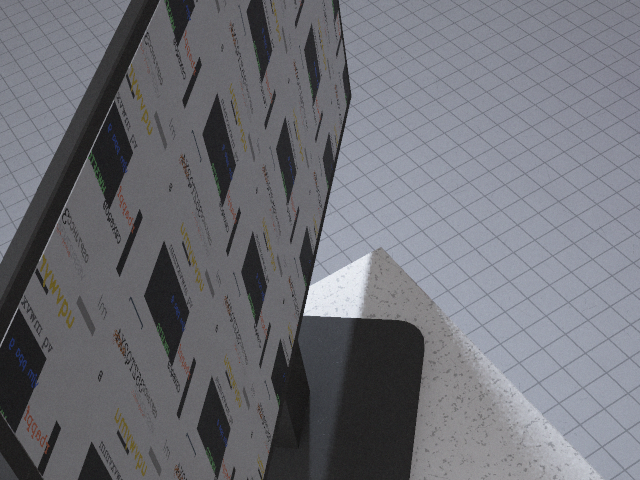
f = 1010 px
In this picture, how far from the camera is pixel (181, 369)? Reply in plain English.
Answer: From the look of it, pixel (181, 369) is 49.7cm from the camera.
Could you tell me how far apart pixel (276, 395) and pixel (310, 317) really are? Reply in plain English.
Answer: The straight-line distance between pixel (276, 395) and pixel (310, 317) is 21.5cm.
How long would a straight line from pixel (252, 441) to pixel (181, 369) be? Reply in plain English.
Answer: distance from pixel (252, 441) to pixel (181, 369) is roughly 15.1cm
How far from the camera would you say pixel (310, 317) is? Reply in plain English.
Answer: Pixel (310, 317) appears at a camera distance of 90.0cm.
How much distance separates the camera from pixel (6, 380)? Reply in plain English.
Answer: The depth of pixel (6, 380) is 33.0cm.
